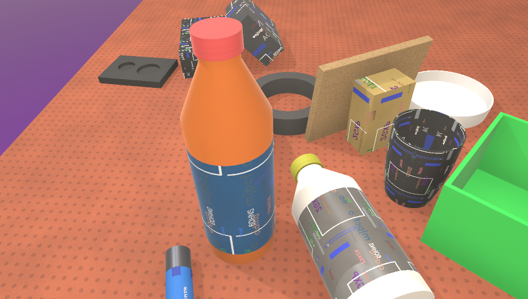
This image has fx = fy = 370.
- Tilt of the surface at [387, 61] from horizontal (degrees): 80°
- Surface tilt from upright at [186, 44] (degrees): 90°
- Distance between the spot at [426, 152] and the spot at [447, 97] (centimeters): 22.4 cm
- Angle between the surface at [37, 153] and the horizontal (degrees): 0°
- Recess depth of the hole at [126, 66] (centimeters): 0.5 cm
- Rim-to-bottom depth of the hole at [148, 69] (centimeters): 0.5 cm
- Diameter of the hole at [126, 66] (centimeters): 2.6 cm
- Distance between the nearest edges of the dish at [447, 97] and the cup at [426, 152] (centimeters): 9.1 cm
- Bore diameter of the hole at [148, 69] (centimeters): 3.4 cm
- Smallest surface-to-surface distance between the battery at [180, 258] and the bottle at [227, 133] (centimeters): 1.7 cm
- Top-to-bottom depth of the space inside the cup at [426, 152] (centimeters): 7.2 cm
